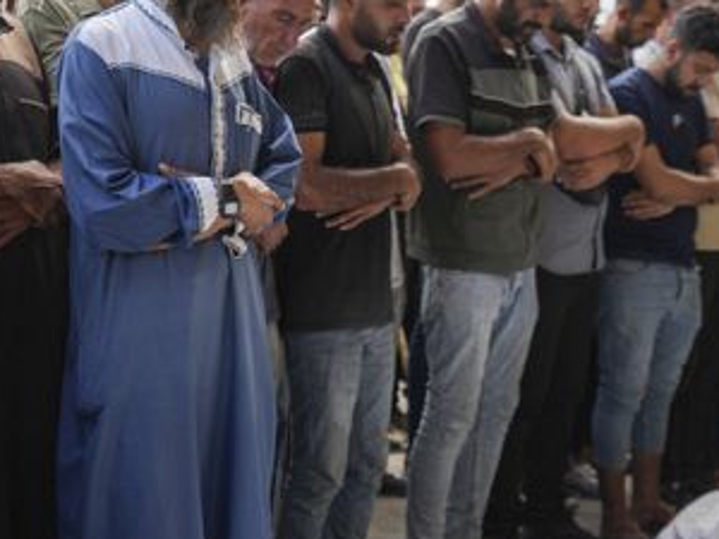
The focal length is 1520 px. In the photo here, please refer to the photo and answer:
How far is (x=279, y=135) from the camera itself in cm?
393

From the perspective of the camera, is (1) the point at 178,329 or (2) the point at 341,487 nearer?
(1) the point at 178,329

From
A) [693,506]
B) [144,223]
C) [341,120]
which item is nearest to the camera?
[144,223]

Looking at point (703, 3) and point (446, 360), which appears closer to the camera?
point (446, 360)

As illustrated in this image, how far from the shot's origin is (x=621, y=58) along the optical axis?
20.9ft

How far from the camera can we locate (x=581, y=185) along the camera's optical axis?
5.27 meters

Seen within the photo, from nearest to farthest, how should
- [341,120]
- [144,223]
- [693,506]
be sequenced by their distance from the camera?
[144,223], [341,120], [693,506]

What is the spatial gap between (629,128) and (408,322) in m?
1.49

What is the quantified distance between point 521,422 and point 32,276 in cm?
237

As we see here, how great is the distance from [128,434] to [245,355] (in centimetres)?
35

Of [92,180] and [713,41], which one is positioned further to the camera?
[713,41]

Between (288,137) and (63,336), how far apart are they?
772 mm

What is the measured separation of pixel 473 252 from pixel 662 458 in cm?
204

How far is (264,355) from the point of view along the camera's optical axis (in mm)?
3761

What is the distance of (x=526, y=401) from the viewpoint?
550 centimetres

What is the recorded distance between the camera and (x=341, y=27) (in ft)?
14.8

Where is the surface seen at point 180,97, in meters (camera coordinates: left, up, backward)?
(0.42, 0.40, -3.54)

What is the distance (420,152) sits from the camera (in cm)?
483

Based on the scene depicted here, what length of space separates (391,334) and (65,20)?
4.34 ft

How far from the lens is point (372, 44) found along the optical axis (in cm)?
452

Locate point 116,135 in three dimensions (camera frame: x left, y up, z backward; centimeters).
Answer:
(55, 30, -343)

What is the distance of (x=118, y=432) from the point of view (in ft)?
11.4

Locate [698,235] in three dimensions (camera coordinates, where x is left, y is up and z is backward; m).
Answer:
(-1.36, 0.13, -6.19)
